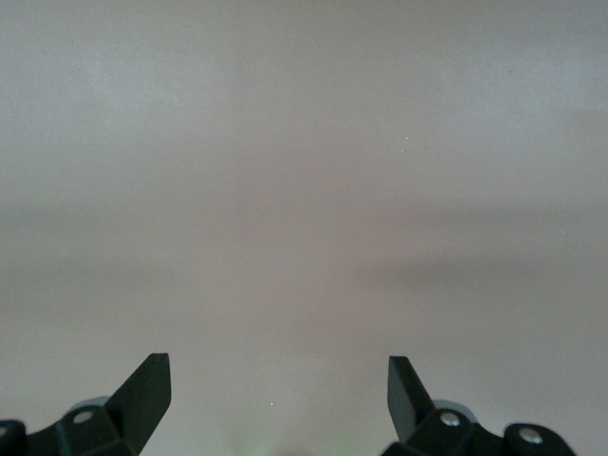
How far from the camera would you say the surface at (536, 121) is? Use a full sentence.
=> In this image, the depth of the surface at (536, 121) is roughly 52 cm.
How far from the camera would you say the surface at (112, 96) is? Use a full sentence.
=> In this image, the depth of the surface at (112, 96) is roughly 53 cm.
How far from the camera would you say the surface at (225, 393) is? Use a full sentence.
=> In this image, the depth of the surface at (225, 393) is roughly 64 cm.
How far from the camera would you say the surface at (366, 271) is? Use a full sentence.
=> In this image, the depth of the surface at (366, 271) is roughly 58 cm.
